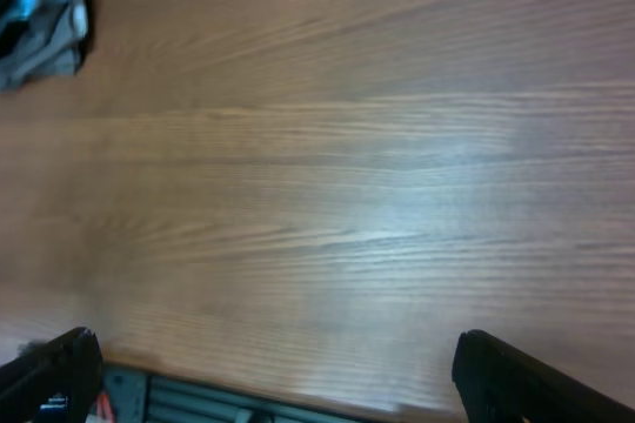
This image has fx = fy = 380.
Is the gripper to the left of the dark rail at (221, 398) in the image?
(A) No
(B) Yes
A
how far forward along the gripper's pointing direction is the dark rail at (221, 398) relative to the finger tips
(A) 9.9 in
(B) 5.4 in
A
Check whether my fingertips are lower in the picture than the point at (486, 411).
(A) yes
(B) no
B
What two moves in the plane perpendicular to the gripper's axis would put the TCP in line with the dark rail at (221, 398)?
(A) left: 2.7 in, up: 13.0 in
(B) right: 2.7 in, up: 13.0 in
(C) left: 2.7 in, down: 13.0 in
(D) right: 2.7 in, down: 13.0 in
C
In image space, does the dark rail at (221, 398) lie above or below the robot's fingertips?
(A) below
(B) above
A
